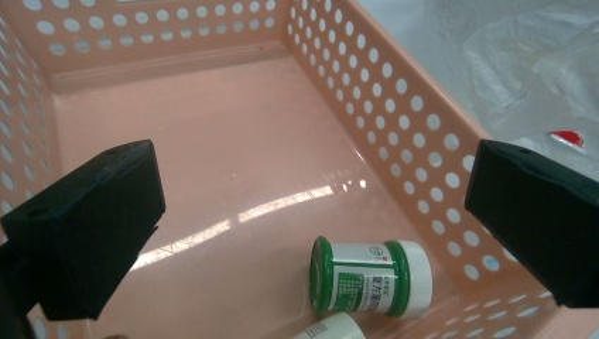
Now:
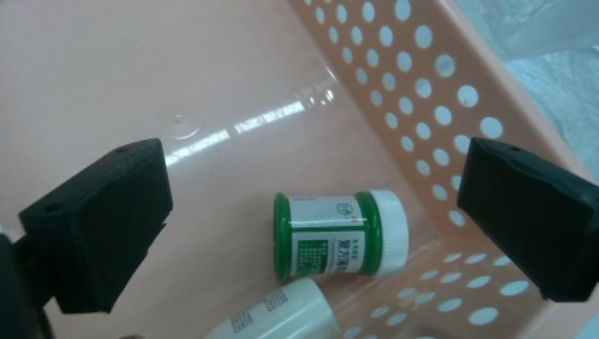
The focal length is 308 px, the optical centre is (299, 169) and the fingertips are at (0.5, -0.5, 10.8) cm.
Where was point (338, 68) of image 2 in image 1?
[363, 148]
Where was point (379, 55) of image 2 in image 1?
[398, 136]
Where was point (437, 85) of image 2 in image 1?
[446, 156]
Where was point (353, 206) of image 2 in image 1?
[384, 250]
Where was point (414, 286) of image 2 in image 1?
[439, 330]
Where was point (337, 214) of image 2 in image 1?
[370, 254]
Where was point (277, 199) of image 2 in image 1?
[319, 241]
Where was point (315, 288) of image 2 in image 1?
[352, 321]
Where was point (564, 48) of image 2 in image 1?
[535, 133]
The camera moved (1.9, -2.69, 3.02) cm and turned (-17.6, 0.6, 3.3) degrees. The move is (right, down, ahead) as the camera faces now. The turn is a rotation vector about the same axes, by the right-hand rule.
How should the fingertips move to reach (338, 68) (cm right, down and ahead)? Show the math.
Match in image 1: (363, 148)
Lens distortion: small
With the camera's turn undone = (363, 148) rotated by (17.6, -0.6, -3.3) degrees = (360, 44)
Shift in y = 44 - 68 = -24 px
Pixels from centre = 44 - 169 = -125 px
Depth = (focal length · move down - pixels from centre · move ahead) / shift = (308 · (-2.69) - (-125) · 3.02) / (-24) = (-828.52 - (-377.5)) / (-24) = -451.02 / (-24) = 18.8 cm
Right of the camera = (x - centre x) · depth / focal length = (338 - 299) · 18.8 / 308 = 2.4 cm
Down from the camera = (y - centre y) · depth / focal length = (68 - 169) · 18.8 / 308 = -6.2 cm
Offset = (right, down, depth) - fingertips = (2.4, -6.2, 18.8) - (0.5, -0.5, 10.8) = (1.9, -5.7, 8.0) cm
If I closed now, would that point be between the fingertips? no
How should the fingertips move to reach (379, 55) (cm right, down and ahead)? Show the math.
Match in image 1: (398, 136)
Lens distortion: small
With the camera's turn undone = (398, 136) rotated by (17.6, -0.6, -3.3) degrees = (398, 28)
Shift in y = 28 - 55 = -27 px
Pixels from centre = 28 - 169 = -141 px
Depth = (focal length · move down - pixels from centre · move ahead) / shift = (308 · (-2.69) - (-141) · 3.02) / (-27) = (-828.52 - (-425.82)) / (-27) = -402.7 / (-27) = 14.9 cm
Right of the camera = (x - centre x) · depth / focal length = (379 - 299) · 14.9 / 308 = 3.9 cm
Down from the camera = (y - centre y) · depth / focal length = (55 - 169) · 14.9 / 308 = -5.5 cm
Offset = (right, down, depth) - fingertips = (3.9, -5.5, 14.9) - (0.5, -0.5, 10.8) = (3.4, -5.0, 4.1) cm
If I closed now, would that point be between the fingertips? no
